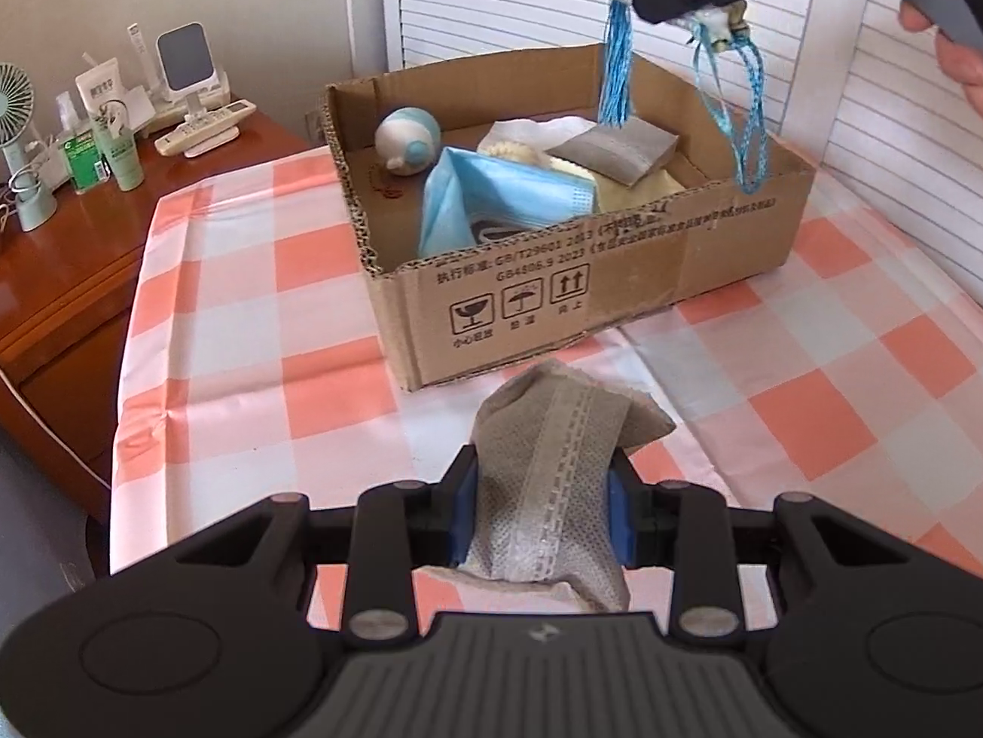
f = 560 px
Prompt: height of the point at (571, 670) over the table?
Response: 6.0 in

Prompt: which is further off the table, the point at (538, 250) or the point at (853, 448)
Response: The point at (538, 250)

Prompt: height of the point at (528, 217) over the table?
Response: 1.4 in

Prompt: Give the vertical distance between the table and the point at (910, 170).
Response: 0.7 in

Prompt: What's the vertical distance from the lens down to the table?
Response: 8.4 in

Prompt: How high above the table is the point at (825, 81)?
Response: 2.5 in

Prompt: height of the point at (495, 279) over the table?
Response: 2.3 in

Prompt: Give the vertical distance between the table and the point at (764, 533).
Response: 5.0 in

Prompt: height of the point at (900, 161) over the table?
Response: 0.9 in

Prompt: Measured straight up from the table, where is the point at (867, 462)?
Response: 0.0 in

